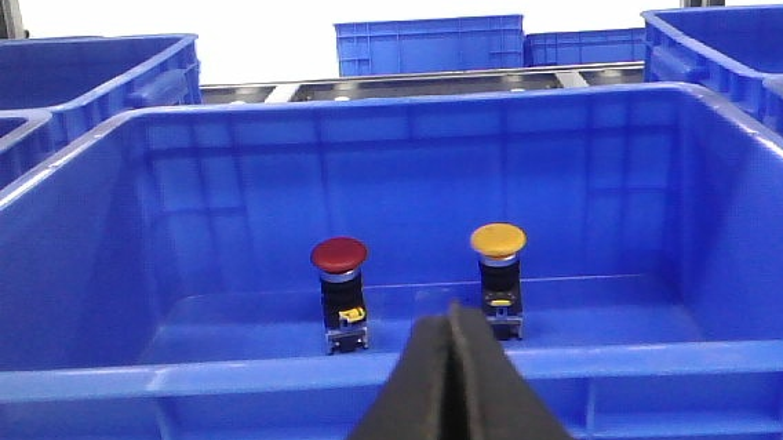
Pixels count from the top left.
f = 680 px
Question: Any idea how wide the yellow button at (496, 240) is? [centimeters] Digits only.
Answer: 3.8

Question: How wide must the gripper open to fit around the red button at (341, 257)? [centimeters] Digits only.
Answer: 3.9

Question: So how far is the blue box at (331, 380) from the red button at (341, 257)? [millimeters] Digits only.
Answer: 254

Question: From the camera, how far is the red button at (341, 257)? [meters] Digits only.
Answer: 0.462

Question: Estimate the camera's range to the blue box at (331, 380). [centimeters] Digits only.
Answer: 21.0

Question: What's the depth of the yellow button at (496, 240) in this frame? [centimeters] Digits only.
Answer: 46.6

